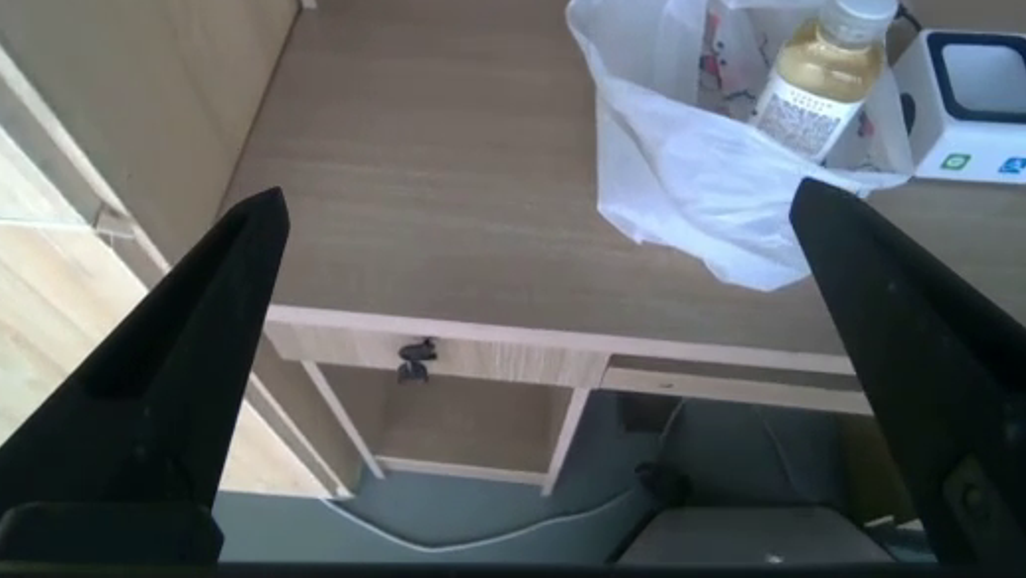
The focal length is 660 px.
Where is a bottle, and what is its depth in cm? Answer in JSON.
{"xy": [829, 62], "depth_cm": 39.7}
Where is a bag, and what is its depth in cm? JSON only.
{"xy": [684, 16], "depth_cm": 57.8}
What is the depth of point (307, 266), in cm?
47.8
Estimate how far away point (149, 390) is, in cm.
8.4
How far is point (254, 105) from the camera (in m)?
0.56
